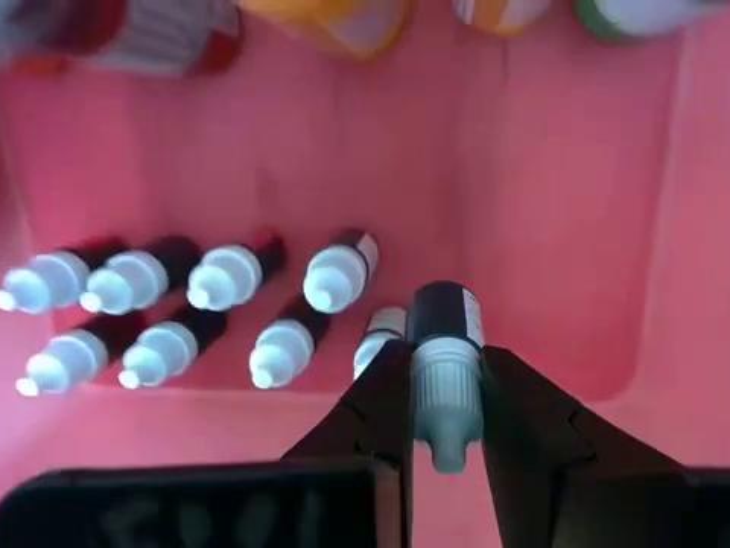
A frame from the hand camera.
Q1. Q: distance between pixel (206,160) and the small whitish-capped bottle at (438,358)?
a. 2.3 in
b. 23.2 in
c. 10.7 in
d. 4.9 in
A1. d

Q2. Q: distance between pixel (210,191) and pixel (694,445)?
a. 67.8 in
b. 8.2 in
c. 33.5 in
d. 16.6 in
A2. b

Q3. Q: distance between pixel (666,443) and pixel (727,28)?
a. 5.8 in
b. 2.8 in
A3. a

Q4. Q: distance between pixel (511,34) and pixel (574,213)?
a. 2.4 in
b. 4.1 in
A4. a

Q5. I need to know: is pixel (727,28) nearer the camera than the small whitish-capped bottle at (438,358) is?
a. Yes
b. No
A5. b

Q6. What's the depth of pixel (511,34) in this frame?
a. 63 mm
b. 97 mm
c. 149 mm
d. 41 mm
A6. c

